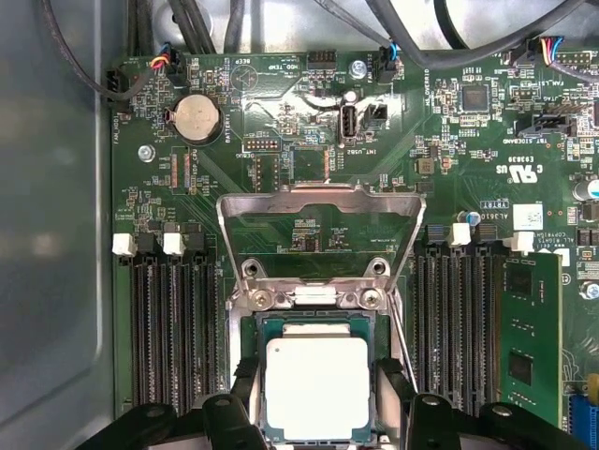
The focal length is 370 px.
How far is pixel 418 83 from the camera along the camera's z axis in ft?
0.537

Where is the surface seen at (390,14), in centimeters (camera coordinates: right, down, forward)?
(3.2, -7.3, 12.5)

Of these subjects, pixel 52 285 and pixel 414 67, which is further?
pixel 414 67

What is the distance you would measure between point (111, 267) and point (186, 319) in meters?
0.040

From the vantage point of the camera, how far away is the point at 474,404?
159mm

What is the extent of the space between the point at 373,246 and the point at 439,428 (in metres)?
0.084

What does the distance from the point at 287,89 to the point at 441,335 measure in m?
0.127

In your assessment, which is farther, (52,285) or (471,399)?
(471,399)

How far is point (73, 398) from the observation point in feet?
0.460

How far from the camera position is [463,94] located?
16.3 centimetres

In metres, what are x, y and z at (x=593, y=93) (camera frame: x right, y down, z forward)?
(0.131, -0.060, 0.162)

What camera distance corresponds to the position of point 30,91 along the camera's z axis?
0.120 meters

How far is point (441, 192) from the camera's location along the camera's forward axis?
0.535 feet

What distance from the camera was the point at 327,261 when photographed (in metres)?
0.163

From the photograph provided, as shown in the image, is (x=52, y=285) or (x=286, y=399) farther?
(x=286, y=399)

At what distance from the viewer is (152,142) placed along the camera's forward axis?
0.541ft

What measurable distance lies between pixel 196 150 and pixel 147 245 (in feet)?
0.153

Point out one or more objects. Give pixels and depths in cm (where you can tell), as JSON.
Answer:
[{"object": "green circuit board", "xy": [282, 141], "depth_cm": 16.4}, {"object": "cpu cover", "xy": [318, 197]}]
